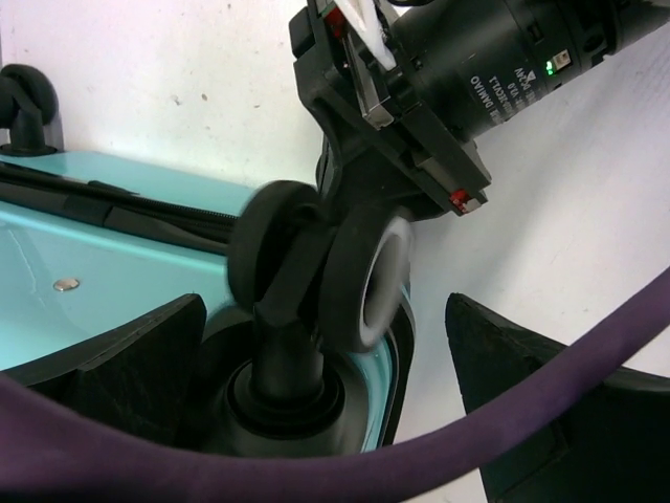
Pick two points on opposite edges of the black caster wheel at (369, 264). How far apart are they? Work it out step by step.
True size ≈ 4.4 cm
Edges: (341, 350), (388, 209)
Size in the image = √((388 − 341)² + (350 − 209)²) = 149 px
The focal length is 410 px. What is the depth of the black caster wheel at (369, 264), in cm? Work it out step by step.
Distance from the camera = focal length × true size / size in the image = 410 × 4.4 / 149 = 12.1 cm
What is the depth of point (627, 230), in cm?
28.5
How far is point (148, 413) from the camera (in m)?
0.107
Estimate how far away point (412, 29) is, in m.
0.139
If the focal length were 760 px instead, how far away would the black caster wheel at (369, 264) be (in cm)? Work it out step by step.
Distance from the camera = focal length × true size / size in the image = 760 × 4.4 / 149 = 22.4 cm
